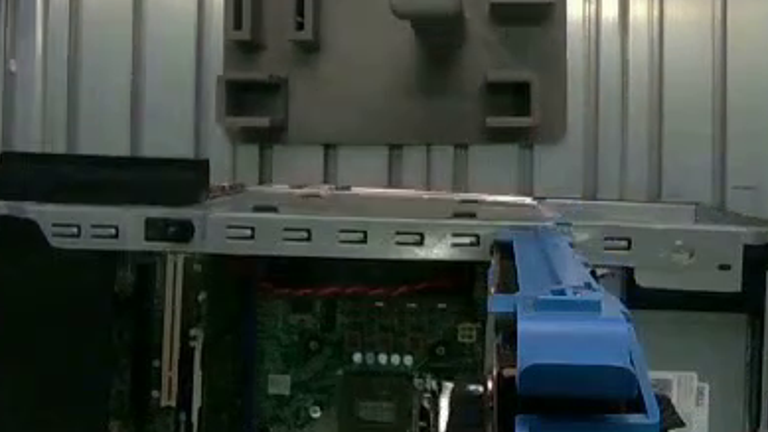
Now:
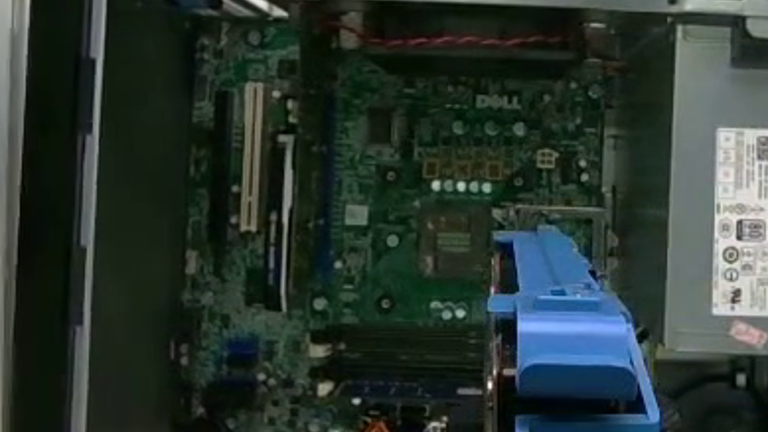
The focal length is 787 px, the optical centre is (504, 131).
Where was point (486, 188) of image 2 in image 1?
[408, 360]
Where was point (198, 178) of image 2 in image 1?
[121, 346]
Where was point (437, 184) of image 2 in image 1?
[358, 356]
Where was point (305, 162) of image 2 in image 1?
[218, 352]
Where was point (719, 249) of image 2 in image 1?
out of view
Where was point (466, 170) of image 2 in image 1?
[388, 341]
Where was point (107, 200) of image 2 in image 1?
out of view
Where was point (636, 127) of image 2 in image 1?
hidden
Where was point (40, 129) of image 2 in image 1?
out of view
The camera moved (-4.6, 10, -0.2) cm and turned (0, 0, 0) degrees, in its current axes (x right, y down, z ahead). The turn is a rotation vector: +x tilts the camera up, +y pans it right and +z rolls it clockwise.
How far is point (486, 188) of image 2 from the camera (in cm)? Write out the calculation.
In image 1: (408, 360)
Lens distortion: small
With the camera's turn undone = (408, 360) rotated by (0, 0, 0) degrees = (408, 360)
Disparity in y = 360 - 188 = 172 px
Pixels from centre = 360 - 131 = 229 px
Depth = (focal length * move down - pixels from centre * move ahead) / disparity = (787 * 10 - 229 * (-0.2)) / 172 = (7870 - (-45.8)) / 172 = 7915.8 / 172 = 46.0 cm
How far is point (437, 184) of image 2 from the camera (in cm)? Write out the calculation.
In image 1: (358, 356)
Lens distortion: small
With the camera's turn undone = (358, 356) rotated by (0, 0, 0) degrees = (358, 356)
Disparity in y = 356 - 184 = 172 px
Pixels from centre = 356 - 131 = 225 px
Depth = (focal length * move down - pixels from centre * move ahead) / disparity = (787 * 10 - 225 * (-0.2)) / 172 = (7870 - (-45)) / 172 = 7915 / 172 = 46.0 cm
